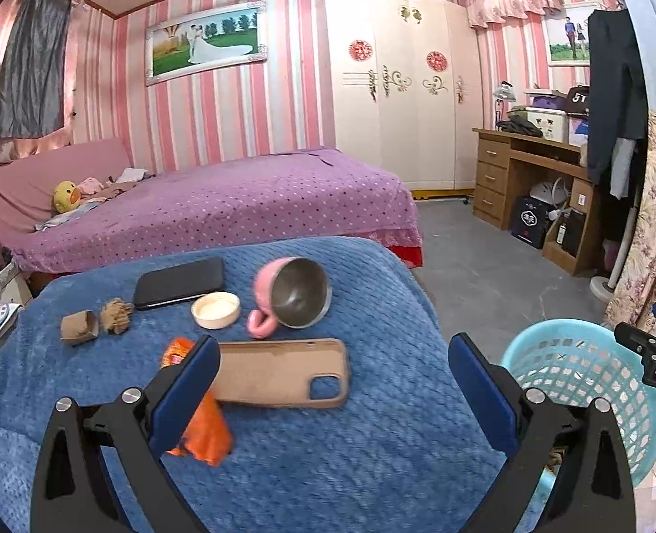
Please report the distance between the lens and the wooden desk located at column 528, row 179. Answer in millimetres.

About 1620 mm

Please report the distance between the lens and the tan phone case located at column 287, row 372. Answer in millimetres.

About 251 mm

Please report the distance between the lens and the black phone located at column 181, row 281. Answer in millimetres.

About 380 mm

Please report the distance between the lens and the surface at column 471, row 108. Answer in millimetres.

About 2209 mm

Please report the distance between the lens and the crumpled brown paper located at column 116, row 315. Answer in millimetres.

About 295 mm

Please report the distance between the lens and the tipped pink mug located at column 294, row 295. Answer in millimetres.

About 351 mm

